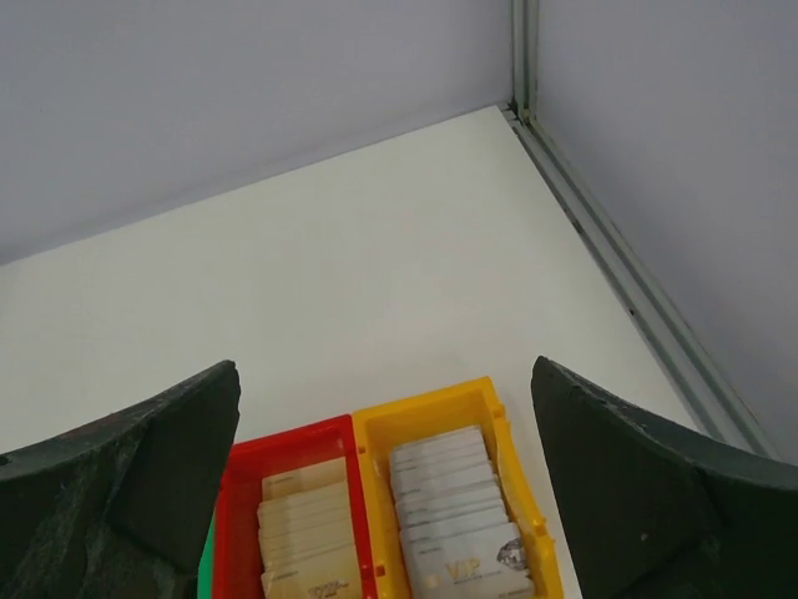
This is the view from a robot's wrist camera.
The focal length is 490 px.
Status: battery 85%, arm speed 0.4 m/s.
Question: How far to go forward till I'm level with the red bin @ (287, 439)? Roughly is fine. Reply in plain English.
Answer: Ignoring sideways offset, the red bin @ (287, 439) is ahead of the fingertips along the gripper's pointing direction by 98 mm.

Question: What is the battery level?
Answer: 85%

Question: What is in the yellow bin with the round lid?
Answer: The yellow bin has no round lid; it is open at the top and holds a stack of whitish cards or packets.

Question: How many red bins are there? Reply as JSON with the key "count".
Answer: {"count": 1}

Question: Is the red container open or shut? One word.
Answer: Open

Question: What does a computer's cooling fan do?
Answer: It moves air to carry heat away from the computer's parts.

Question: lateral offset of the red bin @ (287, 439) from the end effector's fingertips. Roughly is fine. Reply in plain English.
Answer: The arm's lateral step to align the jaws with the red bin @ (287, 439) is 91 mm left.

